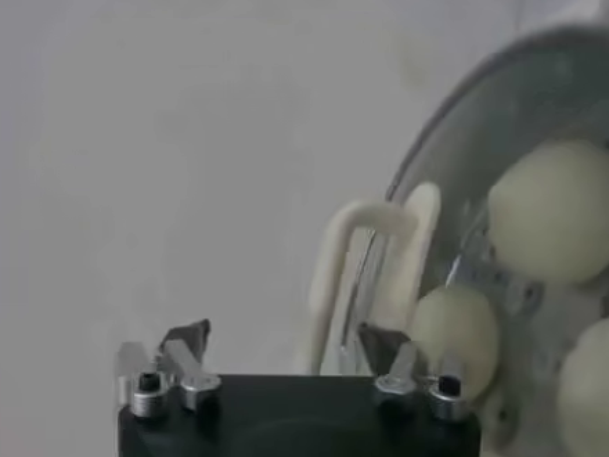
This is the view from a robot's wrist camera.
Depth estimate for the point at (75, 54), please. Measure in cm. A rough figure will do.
57
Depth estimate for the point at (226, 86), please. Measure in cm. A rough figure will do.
61
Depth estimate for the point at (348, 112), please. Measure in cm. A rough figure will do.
65
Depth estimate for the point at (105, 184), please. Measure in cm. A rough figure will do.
56
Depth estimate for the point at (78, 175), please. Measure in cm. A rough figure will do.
56
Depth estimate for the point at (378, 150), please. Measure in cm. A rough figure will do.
65
